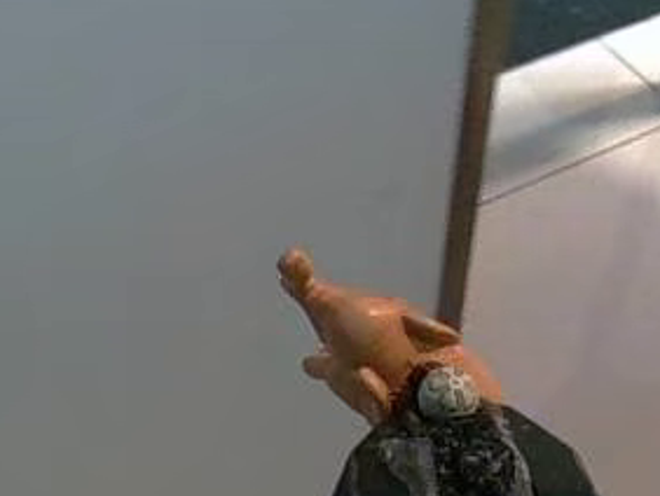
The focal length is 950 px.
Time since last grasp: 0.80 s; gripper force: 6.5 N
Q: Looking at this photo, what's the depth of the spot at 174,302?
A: Its depth is about 46 centimeters.
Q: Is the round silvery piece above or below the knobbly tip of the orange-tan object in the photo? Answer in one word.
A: Below
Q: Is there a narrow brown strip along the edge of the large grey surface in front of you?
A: Yes, a narrow brown strip runs along the right edge of the grey surface.
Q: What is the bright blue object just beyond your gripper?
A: The object just beyond your gripper is orange-tan, not bright blue.
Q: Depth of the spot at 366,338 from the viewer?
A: Looks like 11 centimeters.
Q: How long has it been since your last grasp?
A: 0.80 s
